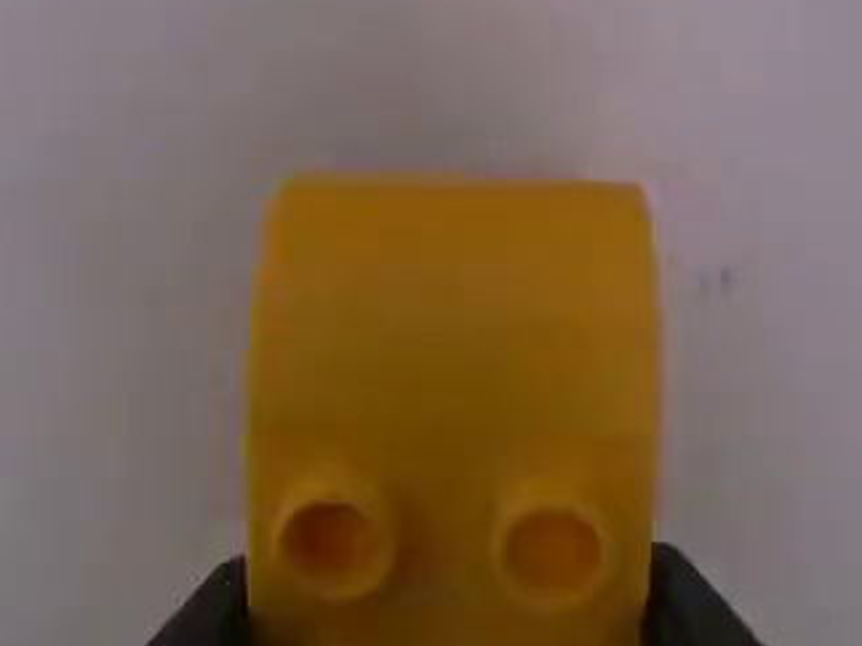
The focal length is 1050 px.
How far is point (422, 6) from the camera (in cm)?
11.2
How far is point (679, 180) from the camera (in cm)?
11.5
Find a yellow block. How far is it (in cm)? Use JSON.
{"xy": [455, 449], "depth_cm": 7.8}
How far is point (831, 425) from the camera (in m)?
0.12
